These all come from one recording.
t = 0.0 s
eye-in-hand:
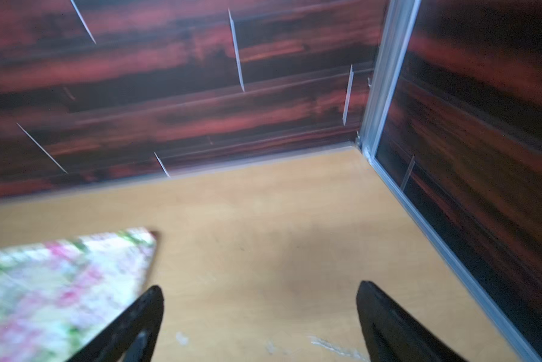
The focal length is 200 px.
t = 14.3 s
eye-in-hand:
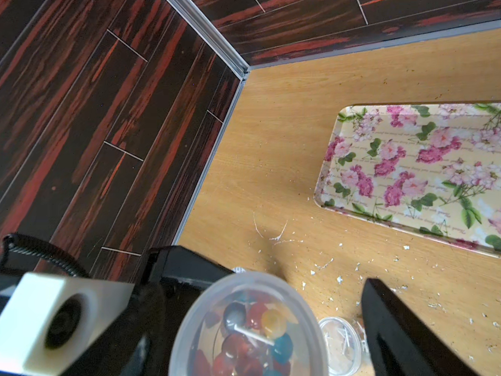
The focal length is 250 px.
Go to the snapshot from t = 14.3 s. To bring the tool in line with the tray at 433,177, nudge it right.
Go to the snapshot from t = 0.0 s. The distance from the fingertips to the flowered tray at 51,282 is 16 inches.
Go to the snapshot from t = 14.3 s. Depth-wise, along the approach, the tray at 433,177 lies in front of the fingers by 11 inches.
